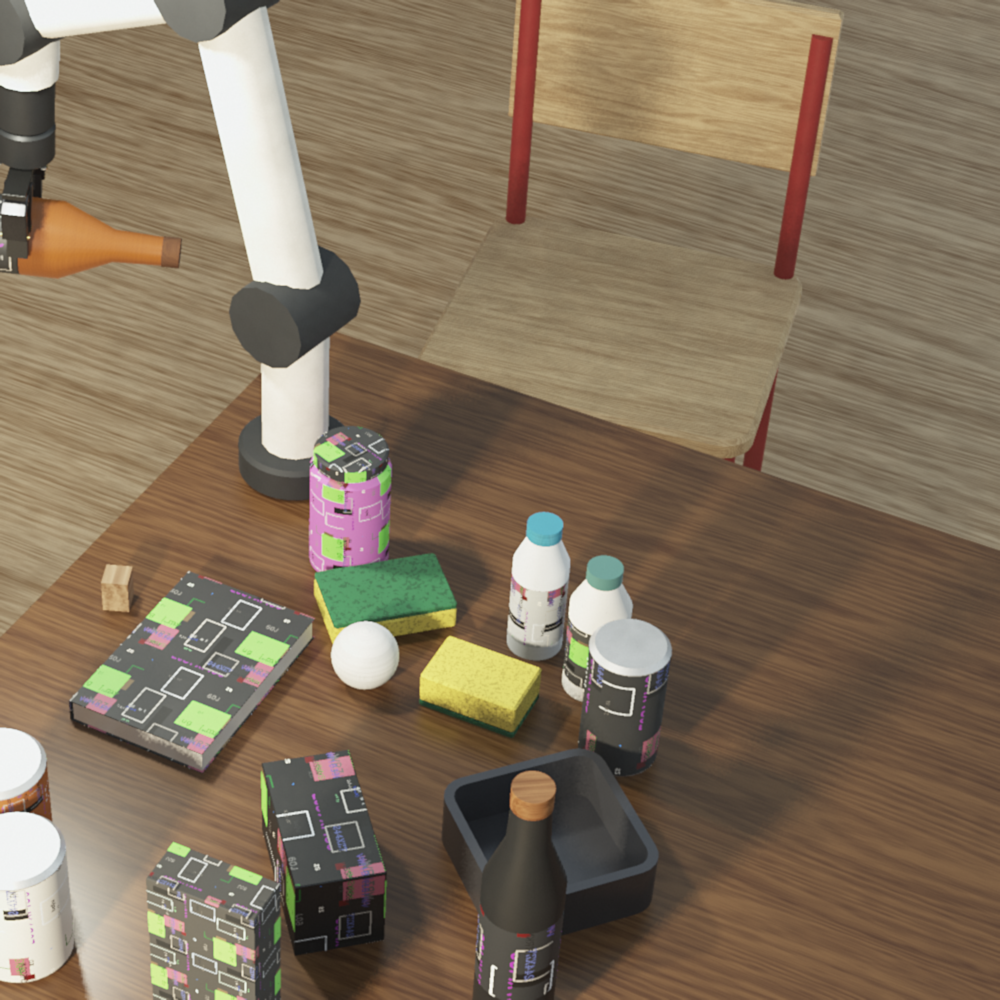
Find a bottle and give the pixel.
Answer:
(539, 590)

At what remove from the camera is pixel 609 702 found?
71.07 inches

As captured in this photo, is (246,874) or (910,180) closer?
(246,874)

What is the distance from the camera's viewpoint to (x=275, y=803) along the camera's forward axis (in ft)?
5.608

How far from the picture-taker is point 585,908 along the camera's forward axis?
1.716 m

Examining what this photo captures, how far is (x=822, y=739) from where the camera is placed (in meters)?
1.906

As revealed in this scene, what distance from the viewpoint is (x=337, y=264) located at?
6.642 ft

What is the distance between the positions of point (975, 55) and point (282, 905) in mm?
3309

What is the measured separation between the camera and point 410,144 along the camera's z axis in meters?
4.191

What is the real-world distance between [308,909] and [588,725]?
29.8 centimetres

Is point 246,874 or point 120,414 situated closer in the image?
point 246,874

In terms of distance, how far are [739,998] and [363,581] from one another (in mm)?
517

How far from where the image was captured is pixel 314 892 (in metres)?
1.656

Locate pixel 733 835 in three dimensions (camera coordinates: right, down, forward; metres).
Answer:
(0.187, 0.269, 1.816)

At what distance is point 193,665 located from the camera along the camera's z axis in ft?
6.229

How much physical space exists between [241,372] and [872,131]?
142.3 centimetres

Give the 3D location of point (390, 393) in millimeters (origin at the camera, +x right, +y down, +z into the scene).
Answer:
(-109, -106, 2247)

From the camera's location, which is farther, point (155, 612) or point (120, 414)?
point (120, 414)

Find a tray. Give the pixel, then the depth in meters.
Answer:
(582, 835), 1.803 meters
